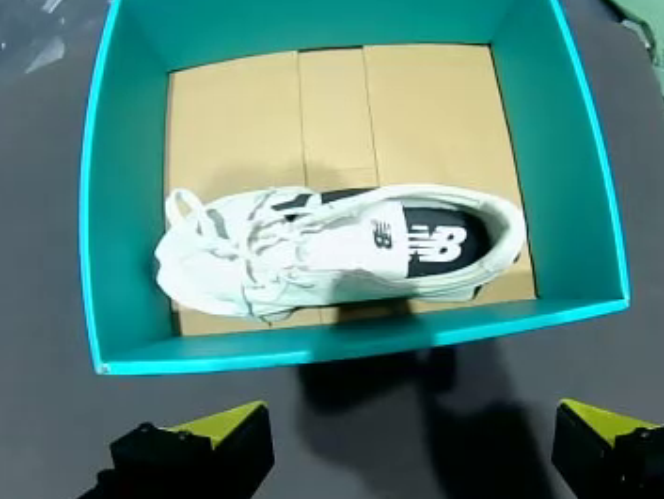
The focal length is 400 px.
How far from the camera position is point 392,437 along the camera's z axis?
1.137 feet

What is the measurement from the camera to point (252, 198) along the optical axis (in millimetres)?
307

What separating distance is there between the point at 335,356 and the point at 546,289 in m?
0.227

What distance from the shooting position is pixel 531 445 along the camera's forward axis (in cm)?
34.2

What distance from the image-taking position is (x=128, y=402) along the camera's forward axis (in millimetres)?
354

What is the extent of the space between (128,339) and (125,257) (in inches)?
2.44

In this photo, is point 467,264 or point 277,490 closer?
point 467,264

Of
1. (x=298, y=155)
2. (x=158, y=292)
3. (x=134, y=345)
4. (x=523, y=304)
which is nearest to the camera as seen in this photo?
(x=134, y=345)

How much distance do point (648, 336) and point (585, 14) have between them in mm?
1592

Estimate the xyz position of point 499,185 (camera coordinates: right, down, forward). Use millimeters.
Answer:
(163, -65, 366)

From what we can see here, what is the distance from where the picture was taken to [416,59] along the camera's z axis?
38.0cm

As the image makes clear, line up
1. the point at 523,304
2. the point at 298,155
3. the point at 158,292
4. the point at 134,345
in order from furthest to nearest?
the point at 298,155 → the point at 158,292 → the point at 523,304 → the point at 134,345

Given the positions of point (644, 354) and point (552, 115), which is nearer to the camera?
point (552, 115)

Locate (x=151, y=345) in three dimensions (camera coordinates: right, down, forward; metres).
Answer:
(-0.149, 0.074, 0.293)

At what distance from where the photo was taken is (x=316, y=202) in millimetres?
290

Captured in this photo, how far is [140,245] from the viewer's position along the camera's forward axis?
12.25 inches

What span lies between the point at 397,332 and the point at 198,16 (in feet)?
1.046

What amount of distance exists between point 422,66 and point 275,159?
178 mm

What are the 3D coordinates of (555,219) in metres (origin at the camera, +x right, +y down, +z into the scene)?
(0.191, -0.028, 0.305)

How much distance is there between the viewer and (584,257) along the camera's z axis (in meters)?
0.265

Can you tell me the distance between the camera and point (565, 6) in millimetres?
1240

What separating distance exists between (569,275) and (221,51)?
0.395 m

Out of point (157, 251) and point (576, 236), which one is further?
point (157, 251)
